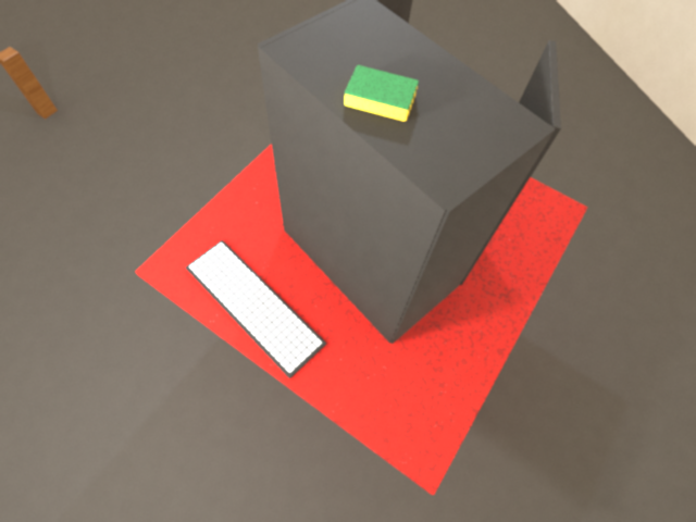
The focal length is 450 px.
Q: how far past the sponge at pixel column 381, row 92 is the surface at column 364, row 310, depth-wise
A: 0.47 m
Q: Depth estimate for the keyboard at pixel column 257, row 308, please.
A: 1.21 m
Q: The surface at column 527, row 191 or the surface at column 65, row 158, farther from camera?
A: The surface at column 65, row 158
